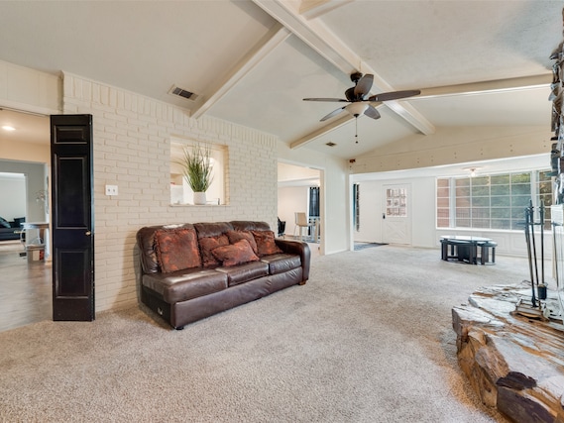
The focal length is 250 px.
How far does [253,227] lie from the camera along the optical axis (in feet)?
13.4

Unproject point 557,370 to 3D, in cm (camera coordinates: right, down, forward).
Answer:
(146, 85, 137)

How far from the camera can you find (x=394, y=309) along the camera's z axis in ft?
9.53

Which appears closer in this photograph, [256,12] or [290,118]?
[256,12]

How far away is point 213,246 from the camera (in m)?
3.26

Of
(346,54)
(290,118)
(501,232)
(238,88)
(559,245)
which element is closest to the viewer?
(559,245)

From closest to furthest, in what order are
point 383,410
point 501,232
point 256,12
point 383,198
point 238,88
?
1. point 383,410
2. point 256,12
3. point 238,88
4. point 501,232
5. point 383,198

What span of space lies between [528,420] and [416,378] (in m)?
0.56

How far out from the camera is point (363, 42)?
2.72 meters

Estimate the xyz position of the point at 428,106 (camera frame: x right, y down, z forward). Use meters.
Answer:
(2.53, -1.82, 4.40)

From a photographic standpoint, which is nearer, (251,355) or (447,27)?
(251,355)

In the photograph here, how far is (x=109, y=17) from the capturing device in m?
2.14

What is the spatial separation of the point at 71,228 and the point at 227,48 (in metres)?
2.52

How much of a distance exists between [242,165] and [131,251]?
2184mm

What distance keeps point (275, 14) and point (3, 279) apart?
221 inches

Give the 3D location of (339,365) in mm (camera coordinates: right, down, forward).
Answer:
(423, 1136, 1871)

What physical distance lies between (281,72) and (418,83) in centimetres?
195

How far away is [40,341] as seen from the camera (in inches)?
85.7

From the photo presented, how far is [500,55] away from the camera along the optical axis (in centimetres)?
278

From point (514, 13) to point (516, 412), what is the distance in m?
3.00

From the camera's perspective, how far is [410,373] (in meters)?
1.77

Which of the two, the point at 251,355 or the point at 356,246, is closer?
the point at 251,355

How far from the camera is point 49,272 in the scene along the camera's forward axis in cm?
448
